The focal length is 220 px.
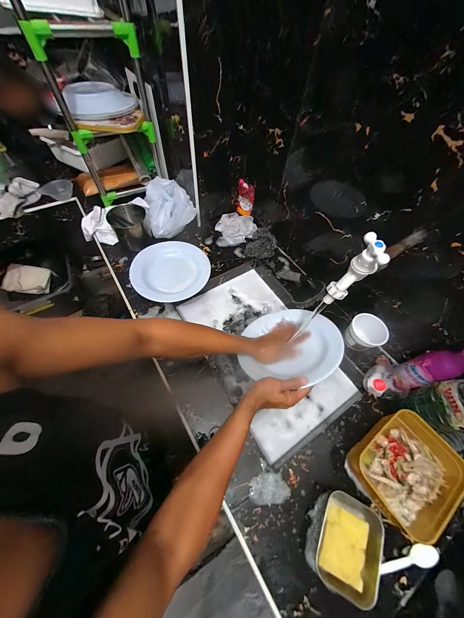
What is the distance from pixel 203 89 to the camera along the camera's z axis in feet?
1.815

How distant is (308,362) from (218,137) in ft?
2.309

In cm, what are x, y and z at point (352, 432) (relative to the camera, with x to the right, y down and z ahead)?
(29.1, 30.0, 52.5)

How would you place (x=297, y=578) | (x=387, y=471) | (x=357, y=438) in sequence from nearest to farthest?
(x=297, y=578)
(x=387, y=471)
(x=357, y=438)

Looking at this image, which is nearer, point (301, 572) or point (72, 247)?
point (301, 572)

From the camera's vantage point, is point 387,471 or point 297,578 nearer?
point 297,578

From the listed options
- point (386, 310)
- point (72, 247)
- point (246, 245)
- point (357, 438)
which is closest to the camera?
point (357, 438)

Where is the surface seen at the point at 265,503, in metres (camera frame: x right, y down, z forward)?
(0.069, 0.402, 0.447)

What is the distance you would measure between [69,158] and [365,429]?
1.307 metres

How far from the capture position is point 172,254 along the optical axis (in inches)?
29.96

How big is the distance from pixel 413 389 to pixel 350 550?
1.181 ft

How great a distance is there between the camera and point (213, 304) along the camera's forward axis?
0.768 m

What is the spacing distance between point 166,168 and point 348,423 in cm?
105.9

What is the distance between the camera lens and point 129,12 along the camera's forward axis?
21.32 inches

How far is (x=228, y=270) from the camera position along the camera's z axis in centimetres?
77.2

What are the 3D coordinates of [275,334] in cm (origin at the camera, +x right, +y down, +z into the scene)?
(12.0, 6.9, 59.5)

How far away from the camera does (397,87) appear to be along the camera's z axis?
0.377 meters

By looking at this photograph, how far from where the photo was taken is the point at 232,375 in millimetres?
646

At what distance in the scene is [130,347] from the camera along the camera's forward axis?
352 millimetres

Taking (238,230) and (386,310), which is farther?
(238,230)

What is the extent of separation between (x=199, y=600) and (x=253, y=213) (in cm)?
140.5

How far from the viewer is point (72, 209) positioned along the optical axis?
92.9 cm

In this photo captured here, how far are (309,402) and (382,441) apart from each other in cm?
18.1
